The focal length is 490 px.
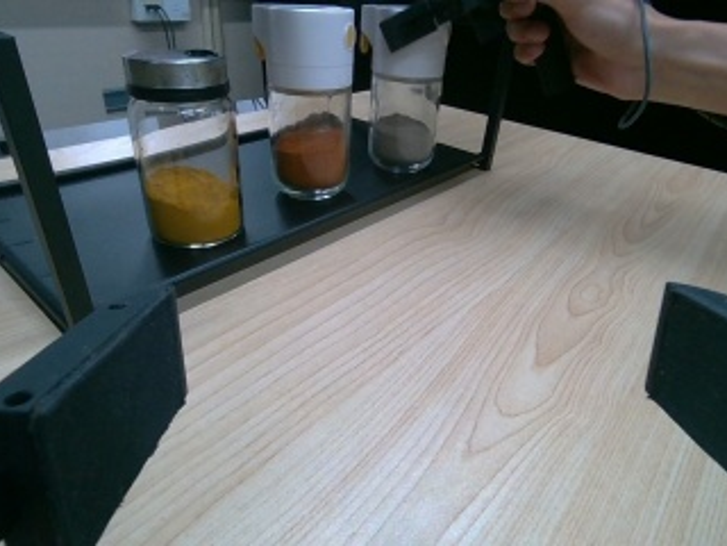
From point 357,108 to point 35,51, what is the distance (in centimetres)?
123.1

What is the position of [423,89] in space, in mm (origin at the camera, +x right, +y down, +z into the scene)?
(52, -159, 430)

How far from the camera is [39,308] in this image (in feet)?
0.91

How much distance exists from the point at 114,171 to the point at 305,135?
18.4cm

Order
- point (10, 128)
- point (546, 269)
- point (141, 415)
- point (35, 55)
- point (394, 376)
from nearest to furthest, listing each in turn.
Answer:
1. point (141, 415)
2. point (10, 128)
3. point (394, 376)
4. point (546, 269)
5. point (35, 55)

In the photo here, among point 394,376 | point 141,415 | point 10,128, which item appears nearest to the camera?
point 141,415

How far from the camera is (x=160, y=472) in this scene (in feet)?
0.64

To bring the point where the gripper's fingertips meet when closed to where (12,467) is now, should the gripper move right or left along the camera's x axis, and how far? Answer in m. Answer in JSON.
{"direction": "left", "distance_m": 0.050}

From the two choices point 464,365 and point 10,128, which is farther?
point 464,365

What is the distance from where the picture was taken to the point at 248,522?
17.9cm

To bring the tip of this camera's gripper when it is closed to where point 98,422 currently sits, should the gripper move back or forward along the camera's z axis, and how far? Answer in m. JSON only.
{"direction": "back", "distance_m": 0.047}

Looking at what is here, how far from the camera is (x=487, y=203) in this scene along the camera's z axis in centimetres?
44.7

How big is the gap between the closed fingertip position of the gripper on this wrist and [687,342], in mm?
55

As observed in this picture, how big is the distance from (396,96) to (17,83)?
0.32 meters

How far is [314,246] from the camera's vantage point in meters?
0.36

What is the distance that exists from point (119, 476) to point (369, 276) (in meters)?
0.26

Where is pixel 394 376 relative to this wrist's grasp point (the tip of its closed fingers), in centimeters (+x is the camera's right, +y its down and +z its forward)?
(0.6, 4.5, 13.7)

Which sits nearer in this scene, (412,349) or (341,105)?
(412,349)

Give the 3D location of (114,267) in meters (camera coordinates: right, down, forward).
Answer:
(-0.156, -0.004, 0.307)

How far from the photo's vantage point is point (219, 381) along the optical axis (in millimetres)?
239

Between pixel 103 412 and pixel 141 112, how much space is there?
0.26 m

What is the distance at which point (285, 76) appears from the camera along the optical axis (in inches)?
13.83

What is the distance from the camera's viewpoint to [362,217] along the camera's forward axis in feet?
1.33

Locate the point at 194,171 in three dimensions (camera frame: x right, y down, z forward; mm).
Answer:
(-103, -62, 300)

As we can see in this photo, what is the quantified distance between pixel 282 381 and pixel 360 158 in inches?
11.95

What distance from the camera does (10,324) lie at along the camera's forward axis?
26.2 centimetres

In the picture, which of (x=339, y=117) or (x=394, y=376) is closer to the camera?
(x=394, y=376)
